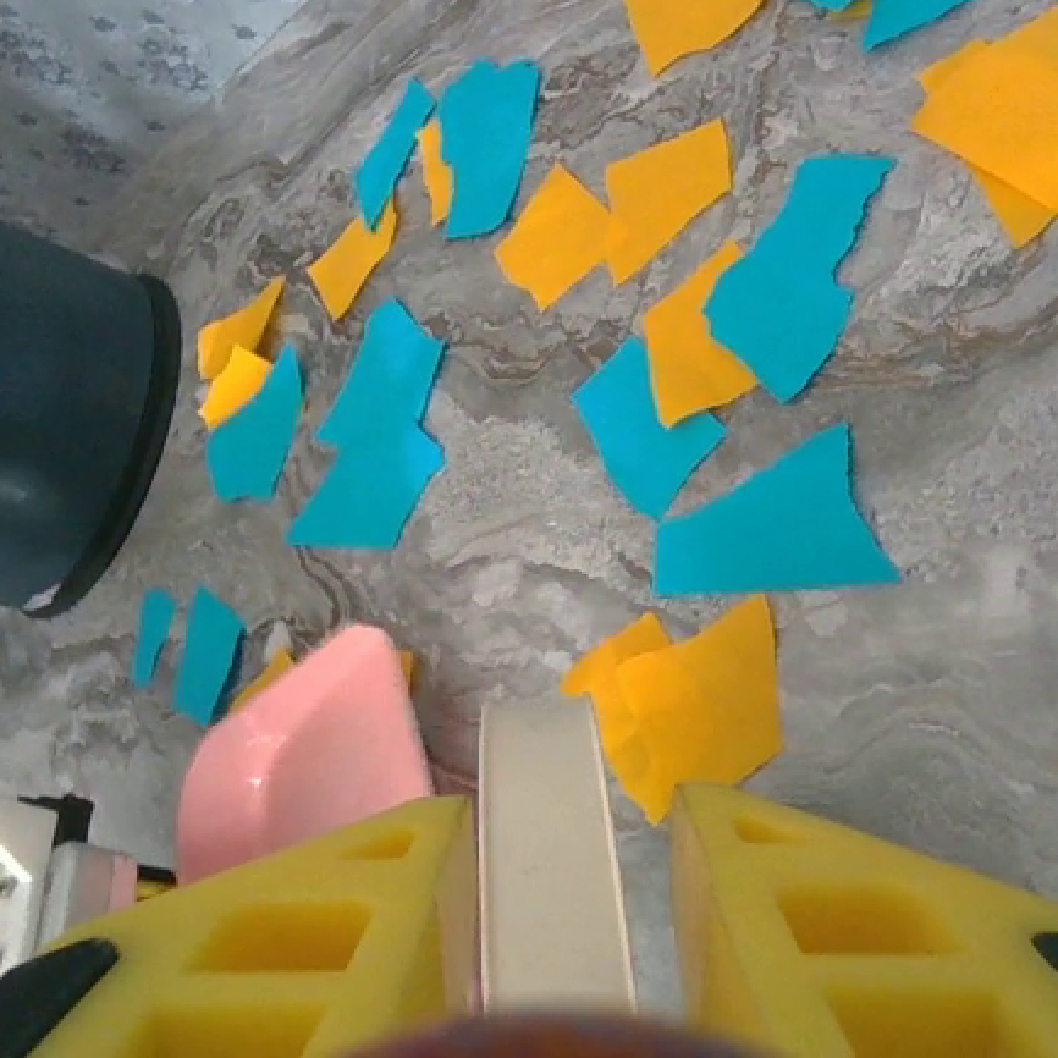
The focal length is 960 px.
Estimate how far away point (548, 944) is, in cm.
8.1
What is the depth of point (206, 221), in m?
0.603
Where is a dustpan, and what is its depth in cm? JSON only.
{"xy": [306, 753], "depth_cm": 33.8}
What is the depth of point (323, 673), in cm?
34.7
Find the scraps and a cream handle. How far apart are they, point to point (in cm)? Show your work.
Scraps: pixel (780, 521), depth ≈ 26.5 cm
Cream handle: pixel (558, 863), depth ≈ 8.8 cm
Offset in the image plane ≈ 6.5 cm
Depth offset = 26.5 - 8.8 = 17.7 cm
Distance = sqrt(offset in the image plane^2 + depth offset^2) = sqrt(6.5^2 + 17.7^2) = 18.9 cm
